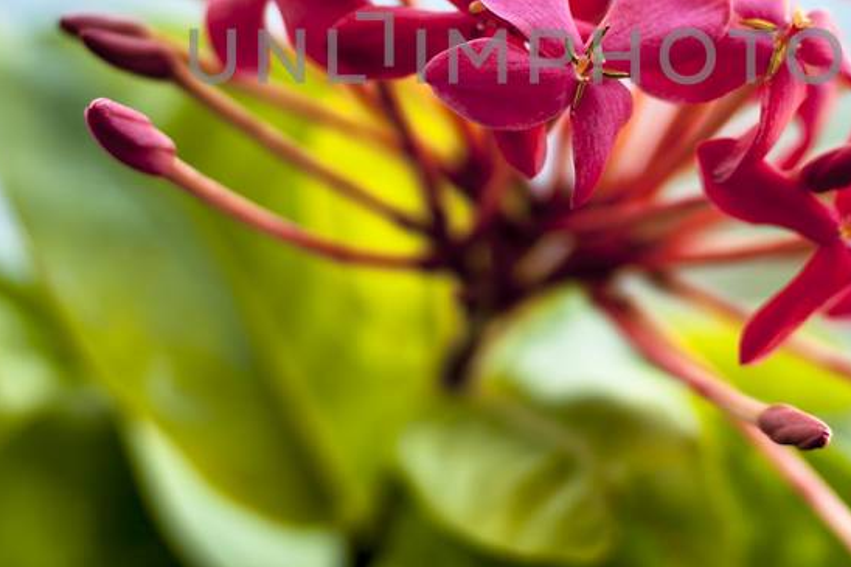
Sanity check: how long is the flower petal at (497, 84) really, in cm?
Around 1.0 centimeters

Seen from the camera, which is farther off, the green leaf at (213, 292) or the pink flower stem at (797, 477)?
The green leaf

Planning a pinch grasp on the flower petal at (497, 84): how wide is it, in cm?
Around 0.7 centimeters

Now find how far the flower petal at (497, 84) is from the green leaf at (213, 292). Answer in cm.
Around 7.8 centimeters

